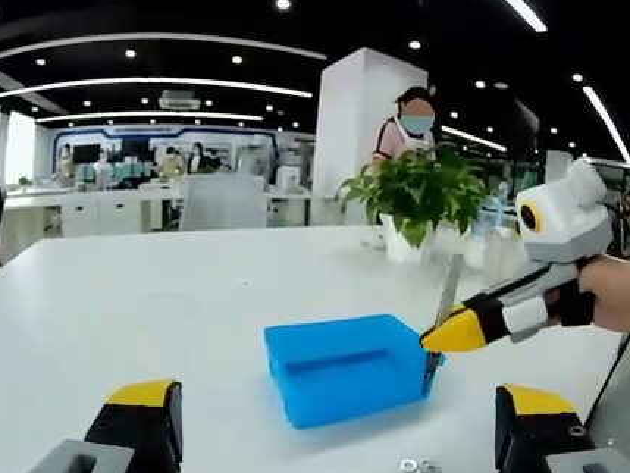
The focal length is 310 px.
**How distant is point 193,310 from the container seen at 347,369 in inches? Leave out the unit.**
11.2

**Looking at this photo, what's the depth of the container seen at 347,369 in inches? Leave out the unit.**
13.9

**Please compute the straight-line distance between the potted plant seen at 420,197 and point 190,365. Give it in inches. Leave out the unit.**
23.1

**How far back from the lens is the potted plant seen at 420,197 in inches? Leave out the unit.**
27.1

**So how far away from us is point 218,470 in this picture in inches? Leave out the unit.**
7.6

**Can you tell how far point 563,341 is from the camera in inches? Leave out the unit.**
15.0

